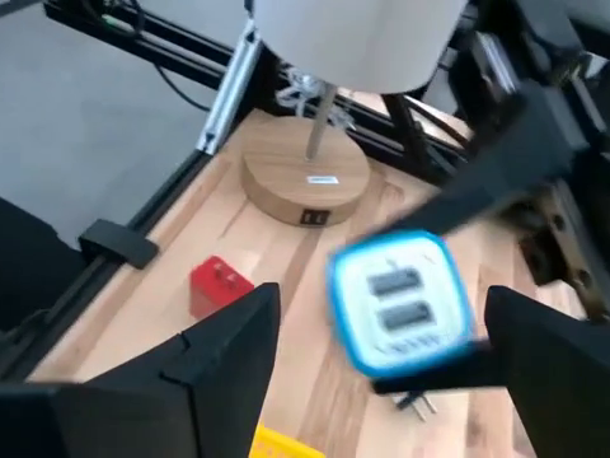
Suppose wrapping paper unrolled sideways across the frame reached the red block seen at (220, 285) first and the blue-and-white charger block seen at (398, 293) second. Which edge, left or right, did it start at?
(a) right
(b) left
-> b
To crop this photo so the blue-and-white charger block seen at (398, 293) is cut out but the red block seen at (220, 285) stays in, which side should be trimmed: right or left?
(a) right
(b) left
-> a
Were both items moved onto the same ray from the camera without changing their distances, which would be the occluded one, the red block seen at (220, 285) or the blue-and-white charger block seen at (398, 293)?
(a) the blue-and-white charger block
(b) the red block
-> b
